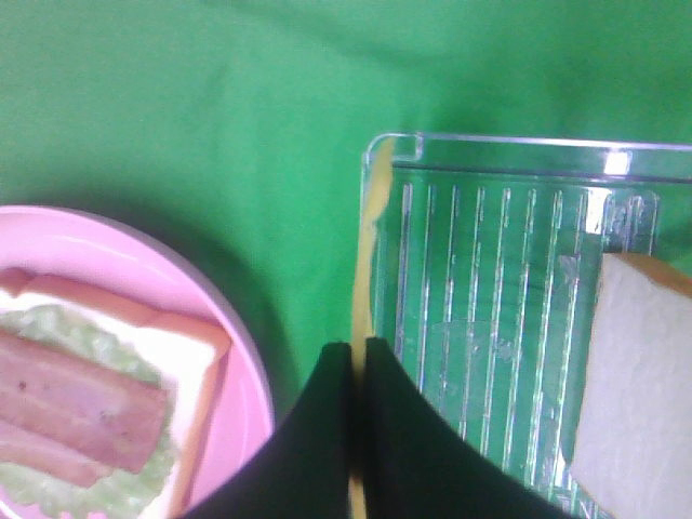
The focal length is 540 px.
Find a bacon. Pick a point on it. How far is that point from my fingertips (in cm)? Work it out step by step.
Where the fingertips would meet: at (347, 379), depth ≈ 12.0 cm
Bacon: at (106, 415), depth ≈ 25.5 cm
Forward = object depth - fingertip depth = 25.5 - 12.0 = 13.5 cm
Right of the fingertips ≈ -11.2 cm
Down from the fingertips ≈ 5.1 cm
Total distance = sqrt(forward^2 + right^2 + down^2) = sqrt(13.5^2 + (-11.2)^2 + 5.1^2) = 18.3 cm
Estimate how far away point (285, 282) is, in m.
0.266
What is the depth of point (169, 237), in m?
0.268
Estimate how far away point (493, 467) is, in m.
0.072
